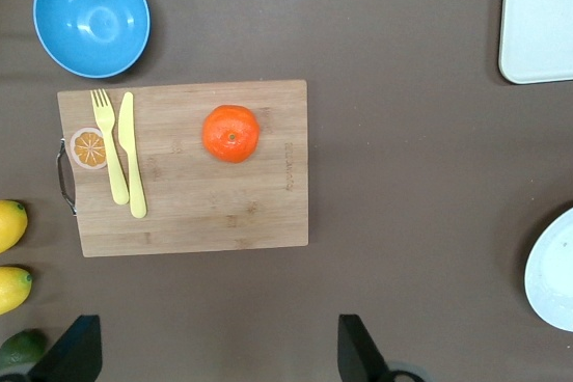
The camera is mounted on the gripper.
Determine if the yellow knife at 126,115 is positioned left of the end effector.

yes

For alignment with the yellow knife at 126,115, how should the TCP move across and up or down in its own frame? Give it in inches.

5.9 in to the left; 4.1 in up

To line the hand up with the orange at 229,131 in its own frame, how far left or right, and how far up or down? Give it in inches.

0.4 in to the left; 3.2 in up

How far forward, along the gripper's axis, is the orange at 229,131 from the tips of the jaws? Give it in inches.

12.9 in

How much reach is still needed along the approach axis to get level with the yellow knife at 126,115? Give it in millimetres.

377 mm

